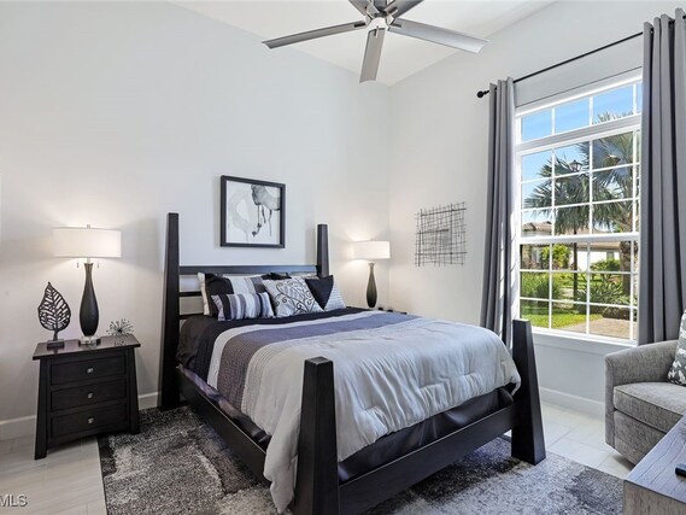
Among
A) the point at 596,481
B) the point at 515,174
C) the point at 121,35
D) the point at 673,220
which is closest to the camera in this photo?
the point at 596,481

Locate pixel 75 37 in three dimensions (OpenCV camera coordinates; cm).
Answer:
(-210, -172, 286)

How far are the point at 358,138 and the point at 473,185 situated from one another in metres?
1.56

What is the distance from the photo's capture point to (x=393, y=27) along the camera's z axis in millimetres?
2373

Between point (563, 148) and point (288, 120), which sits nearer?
point (563, 148)

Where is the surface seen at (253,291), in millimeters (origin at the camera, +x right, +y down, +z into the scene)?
(-762, 286, 3157)

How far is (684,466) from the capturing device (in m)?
1.32

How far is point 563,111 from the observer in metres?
3.41

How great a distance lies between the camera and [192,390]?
2.68 m

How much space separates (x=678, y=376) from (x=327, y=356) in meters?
2.14

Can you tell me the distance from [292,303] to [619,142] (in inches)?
116

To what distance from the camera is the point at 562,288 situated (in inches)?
136

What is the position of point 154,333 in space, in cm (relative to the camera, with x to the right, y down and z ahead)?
(-164, 66, 320)

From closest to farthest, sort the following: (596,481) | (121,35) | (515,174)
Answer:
(596,481) < (121,35) < (515,174)

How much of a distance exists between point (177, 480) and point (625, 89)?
4163 millimetres

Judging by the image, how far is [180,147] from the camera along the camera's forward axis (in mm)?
3346

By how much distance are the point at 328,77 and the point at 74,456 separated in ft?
13.9

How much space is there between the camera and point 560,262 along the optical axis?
346cm

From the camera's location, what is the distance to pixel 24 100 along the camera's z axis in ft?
8.72

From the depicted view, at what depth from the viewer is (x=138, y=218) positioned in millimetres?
3126

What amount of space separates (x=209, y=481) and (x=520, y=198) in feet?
11.5

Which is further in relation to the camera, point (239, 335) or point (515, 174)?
point (515, 174)

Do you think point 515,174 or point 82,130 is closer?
point 82,130
